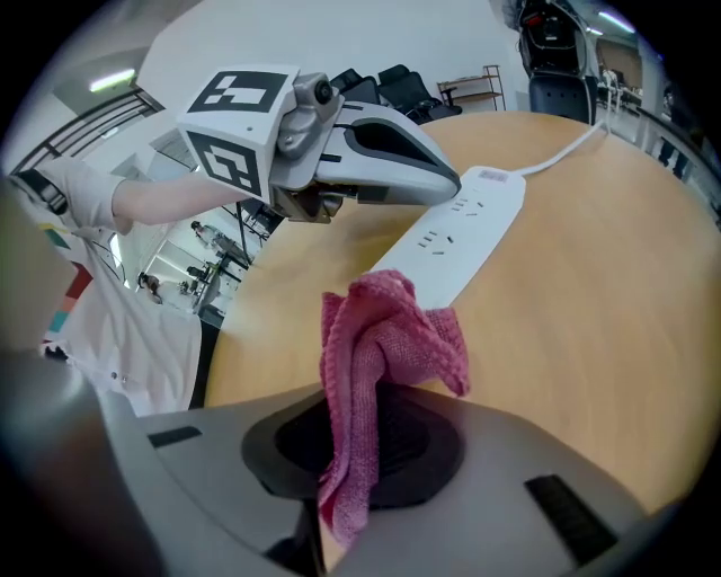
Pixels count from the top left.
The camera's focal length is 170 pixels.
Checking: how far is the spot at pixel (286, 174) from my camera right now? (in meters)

0.101

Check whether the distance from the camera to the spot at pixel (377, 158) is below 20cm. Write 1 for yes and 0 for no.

1

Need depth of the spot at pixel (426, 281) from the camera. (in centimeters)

13.0

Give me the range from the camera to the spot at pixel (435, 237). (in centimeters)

14.3

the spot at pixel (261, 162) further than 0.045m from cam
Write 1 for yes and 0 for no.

1

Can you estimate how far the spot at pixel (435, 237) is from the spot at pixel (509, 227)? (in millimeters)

66

